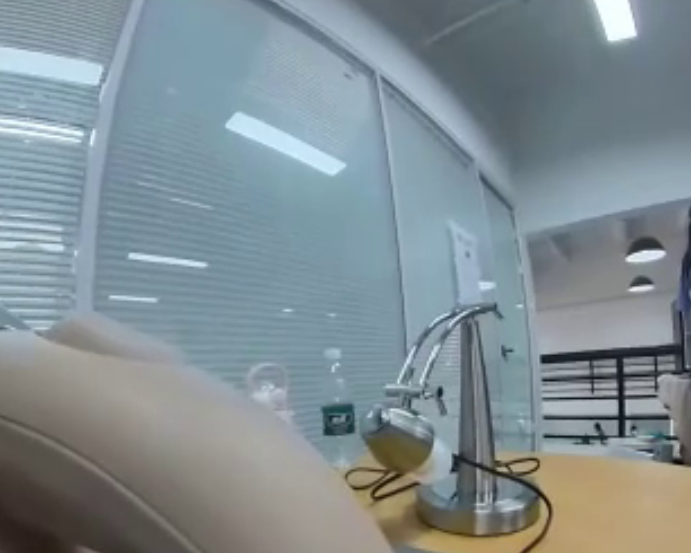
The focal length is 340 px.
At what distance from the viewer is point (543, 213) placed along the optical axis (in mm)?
3093

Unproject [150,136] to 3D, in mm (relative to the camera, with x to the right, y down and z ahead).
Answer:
(-463, -363, 774)

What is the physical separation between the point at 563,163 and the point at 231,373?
3518 millimetres

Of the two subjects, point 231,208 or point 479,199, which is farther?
point 479,199

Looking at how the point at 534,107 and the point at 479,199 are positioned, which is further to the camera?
the point at 534,107

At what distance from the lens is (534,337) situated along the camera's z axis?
9.327 ft

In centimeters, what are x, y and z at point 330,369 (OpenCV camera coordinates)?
(-2.8, 17.6, 63.8)

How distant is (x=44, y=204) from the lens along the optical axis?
0.565 metres

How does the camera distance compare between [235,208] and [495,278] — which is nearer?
[235,208]

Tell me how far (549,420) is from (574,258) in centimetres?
208.4

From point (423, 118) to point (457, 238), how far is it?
0.729m

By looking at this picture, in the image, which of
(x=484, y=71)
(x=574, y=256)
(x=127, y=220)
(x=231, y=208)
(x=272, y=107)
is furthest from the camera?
(x=574, y=256)

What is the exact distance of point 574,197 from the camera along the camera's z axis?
2.922 m

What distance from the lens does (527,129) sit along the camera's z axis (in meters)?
3.306

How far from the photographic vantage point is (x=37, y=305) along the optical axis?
1.676ft

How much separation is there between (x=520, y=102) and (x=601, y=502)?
4.010 meters

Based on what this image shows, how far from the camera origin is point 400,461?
0.249 metres

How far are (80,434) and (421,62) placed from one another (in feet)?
8.868

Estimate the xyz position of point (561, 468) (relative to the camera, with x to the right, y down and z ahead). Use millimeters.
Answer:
(359, 289, 443)

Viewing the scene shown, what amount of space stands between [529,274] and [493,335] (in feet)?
4.214

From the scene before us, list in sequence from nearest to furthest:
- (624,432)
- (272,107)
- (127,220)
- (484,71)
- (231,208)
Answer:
(127,220), (231,208), (272,107), (624,432), (484,71)

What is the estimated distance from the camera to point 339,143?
1317mm

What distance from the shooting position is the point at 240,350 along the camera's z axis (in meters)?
0.799
